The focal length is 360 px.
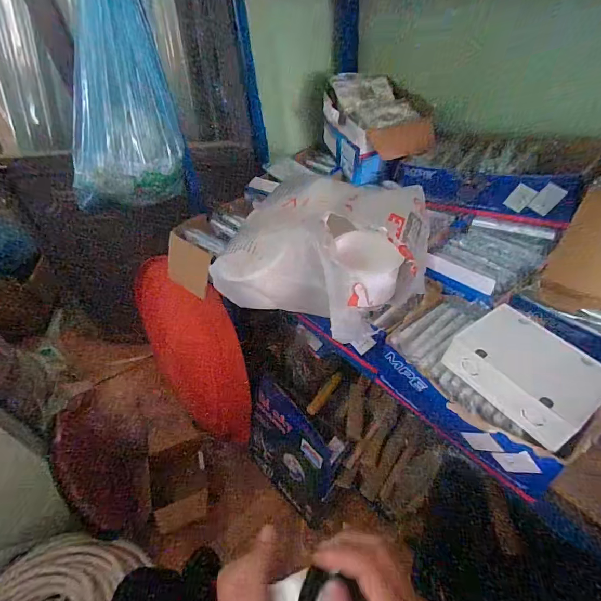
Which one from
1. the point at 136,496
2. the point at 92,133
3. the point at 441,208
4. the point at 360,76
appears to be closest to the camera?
the point at 92,133

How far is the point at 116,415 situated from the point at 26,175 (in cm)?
75.6

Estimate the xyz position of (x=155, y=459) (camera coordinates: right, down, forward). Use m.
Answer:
(-0.431, 0.473, 1.080)

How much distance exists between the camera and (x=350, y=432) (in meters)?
0.931

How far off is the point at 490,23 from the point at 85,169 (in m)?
0.747

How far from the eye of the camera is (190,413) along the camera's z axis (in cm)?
118.1

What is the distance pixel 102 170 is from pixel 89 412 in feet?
2.520

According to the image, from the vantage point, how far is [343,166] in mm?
773

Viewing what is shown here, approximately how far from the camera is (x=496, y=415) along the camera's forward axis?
381 mm

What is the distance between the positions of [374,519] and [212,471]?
0.504 meters

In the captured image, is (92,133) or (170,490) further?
(170,490)

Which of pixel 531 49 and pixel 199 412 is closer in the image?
pixel 531 49

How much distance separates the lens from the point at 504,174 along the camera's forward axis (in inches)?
21.75

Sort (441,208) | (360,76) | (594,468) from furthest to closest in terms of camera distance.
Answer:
(360,76), (441,208), (594,468)

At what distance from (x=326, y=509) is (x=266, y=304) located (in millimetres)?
667

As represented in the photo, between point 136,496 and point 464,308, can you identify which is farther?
point 136,496

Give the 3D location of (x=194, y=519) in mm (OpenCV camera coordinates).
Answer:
(-308, 637, 1056)

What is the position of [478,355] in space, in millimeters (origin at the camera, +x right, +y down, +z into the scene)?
(187, 58, 382)

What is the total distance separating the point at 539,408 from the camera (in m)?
0.343

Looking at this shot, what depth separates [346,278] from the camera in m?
0.405

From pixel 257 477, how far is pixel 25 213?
1092 mm

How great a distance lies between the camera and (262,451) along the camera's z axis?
3.498 ft

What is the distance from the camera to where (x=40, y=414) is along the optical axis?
103.8cm
